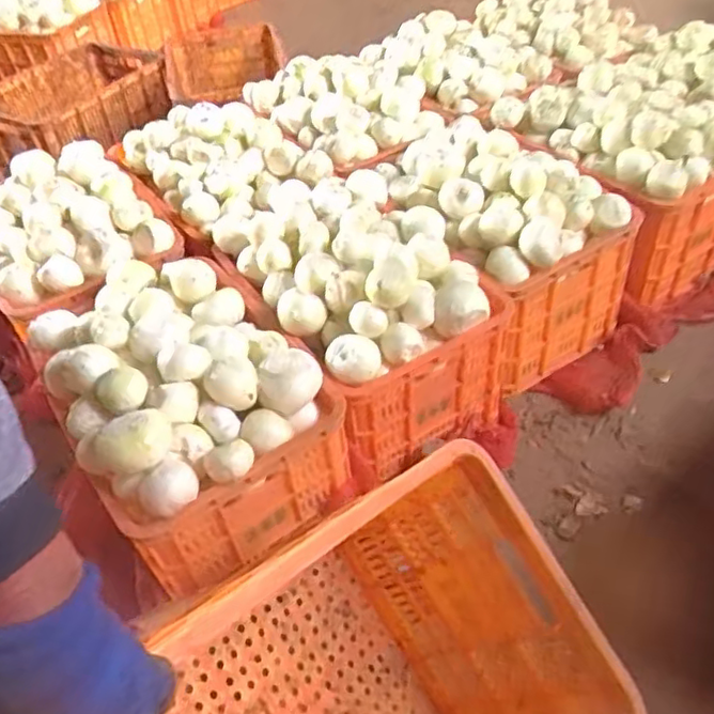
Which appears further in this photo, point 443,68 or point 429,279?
point 443,68

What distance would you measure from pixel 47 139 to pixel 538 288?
54.75 inches

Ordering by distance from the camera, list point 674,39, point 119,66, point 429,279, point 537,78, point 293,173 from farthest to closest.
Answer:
point 119,66 → point 537,78 → point 674,39 → point 293,173 → point 429,279

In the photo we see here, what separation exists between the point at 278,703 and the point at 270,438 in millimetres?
353

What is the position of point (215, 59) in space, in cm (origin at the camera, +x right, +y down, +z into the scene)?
(-50.9, -106.9, 239.2)

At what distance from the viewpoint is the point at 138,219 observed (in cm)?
136.6

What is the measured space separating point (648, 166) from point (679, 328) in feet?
1.261

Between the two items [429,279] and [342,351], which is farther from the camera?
[429,279]

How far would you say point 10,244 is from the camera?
52.12 inches

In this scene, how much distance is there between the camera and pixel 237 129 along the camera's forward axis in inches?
61.87

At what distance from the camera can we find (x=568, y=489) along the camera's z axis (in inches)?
48.84

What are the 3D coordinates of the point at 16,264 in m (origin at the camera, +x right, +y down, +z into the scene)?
(-0.665, -0.181, 1.302)

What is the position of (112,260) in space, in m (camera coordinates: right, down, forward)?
(-0.478, -0.189, 1.304)

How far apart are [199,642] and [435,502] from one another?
12.48 inches

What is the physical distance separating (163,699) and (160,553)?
1.701 feet

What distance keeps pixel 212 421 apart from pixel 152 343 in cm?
16.9

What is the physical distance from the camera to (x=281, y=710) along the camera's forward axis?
788 mm

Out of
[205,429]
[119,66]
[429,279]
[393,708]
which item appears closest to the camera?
[393,708]

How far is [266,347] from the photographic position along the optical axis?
1.069m

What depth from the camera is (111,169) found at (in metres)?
1.506

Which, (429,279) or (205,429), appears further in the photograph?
(429,279)

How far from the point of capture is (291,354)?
40.60 inches

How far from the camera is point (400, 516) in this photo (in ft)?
2.747
